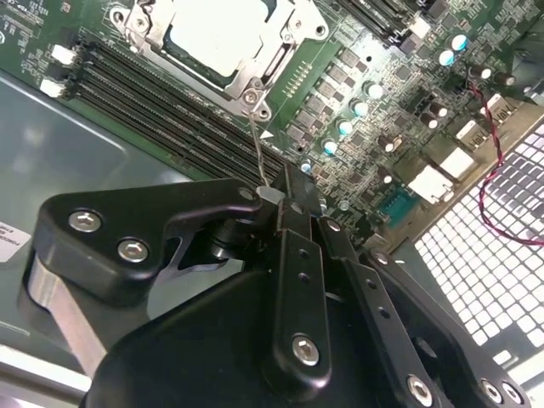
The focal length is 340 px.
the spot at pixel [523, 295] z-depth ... 14.1 centimeters.
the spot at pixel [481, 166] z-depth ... 19.4 centimeters.
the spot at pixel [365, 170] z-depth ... 22.9 centimeters.
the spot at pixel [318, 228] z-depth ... 12.2 centimeters.
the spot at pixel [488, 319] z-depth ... 14.9 centimeters.
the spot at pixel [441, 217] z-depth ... 20.3 centimeters.
